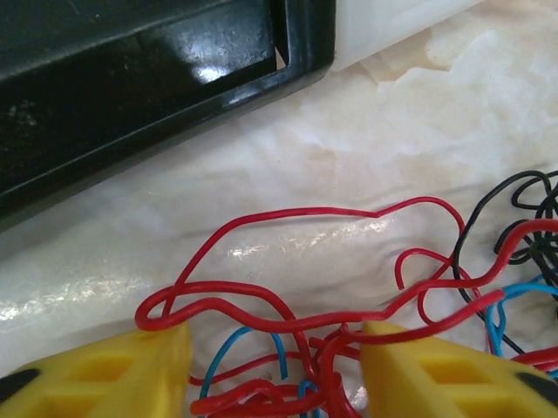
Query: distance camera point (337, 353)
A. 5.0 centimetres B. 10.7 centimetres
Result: B. 10.7 centimetres
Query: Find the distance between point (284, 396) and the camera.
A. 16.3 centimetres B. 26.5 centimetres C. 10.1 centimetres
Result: C. 10.1 centimetres
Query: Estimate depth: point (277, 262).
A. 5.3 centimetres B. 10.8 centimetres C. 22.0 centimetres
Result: B. 10.8 centimetres
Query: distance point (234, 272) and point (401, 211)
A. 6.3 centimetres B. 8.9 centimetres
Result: A. 6.3 centimetres
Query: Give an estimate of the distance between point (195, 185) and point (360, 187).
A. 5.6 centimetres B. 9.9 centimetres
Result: A. 5.6 centimetres
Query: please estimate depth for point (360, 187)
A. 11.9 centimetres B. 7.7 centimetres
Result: A. 11.9 centimetres
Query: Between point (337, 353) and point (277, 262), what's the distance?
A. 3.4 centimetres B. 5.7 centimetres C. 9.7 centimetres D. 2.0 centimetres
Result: A. 3.4 centimetres
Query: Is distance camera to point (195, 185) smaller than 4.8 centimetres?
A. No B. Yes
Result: A. No
